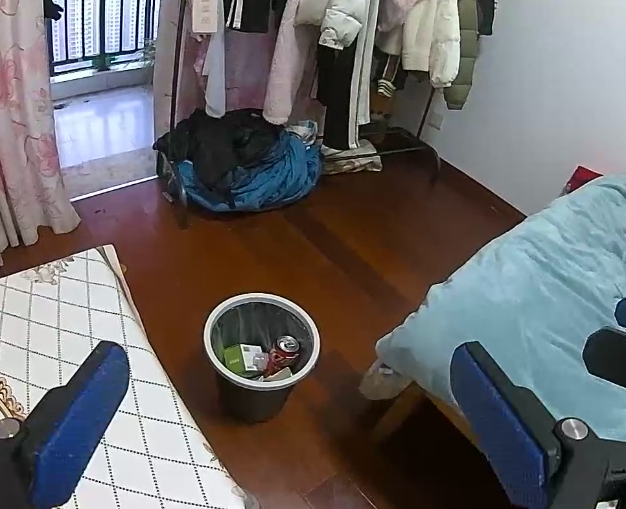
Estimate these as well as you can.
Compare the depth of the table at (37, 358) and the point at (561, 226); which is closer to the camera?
The table at (37, 358)
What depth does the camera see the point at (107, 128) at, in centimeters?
197.2 cm
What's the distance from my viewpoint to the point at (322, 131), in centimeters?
164.7 cm
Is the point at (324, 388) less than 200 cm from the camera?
Yes
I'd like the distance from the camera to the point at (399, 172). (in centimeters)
212.9 cm
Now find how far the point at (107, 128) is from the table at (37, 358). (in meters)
1.873 m
